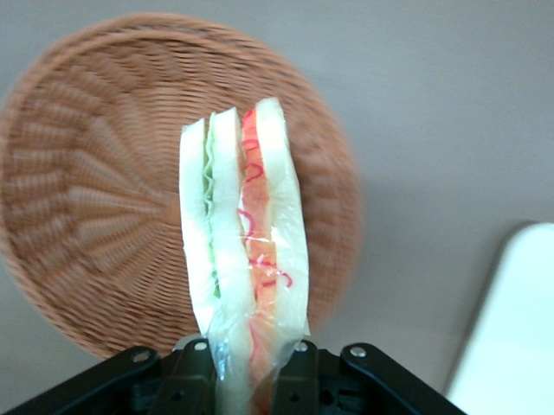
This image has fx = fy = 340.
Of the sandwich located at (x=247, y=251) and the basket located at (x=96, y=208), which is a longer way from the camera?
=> The basket.
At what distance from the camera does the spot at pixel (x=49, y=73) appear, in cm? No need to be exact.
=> ~24 centimetres.
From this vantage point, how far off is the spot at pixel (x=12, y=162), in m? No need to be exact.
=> ~0.26 metres.
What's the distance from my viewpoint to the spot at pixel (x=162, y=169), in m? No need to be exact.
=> ~0.30 metres.
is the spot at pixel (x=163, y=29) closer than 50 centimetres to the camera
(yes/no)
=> Yes.
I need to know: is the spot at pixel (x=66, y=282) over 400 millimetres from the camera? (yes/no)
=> No.
